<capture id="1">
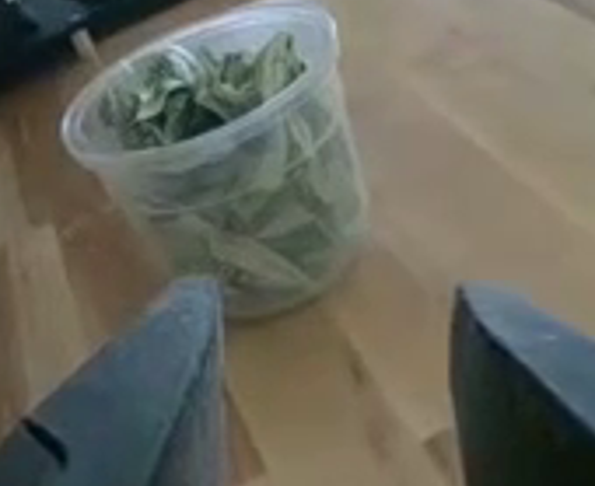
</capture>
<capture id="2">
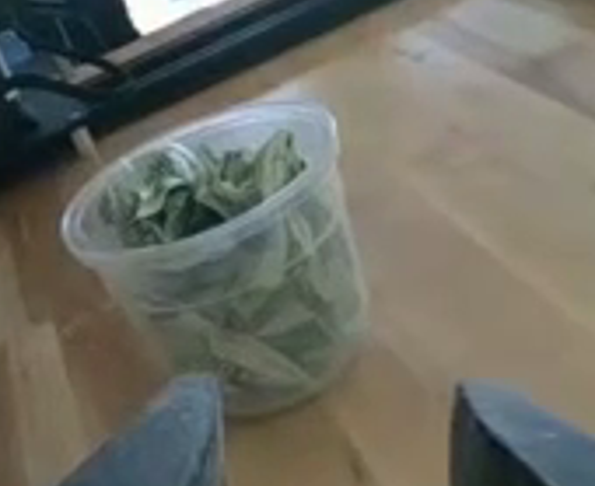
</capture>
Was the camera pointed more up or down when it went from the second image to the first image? down
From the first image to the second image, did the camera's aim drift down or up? up
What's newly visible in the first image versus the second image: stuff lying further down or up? down
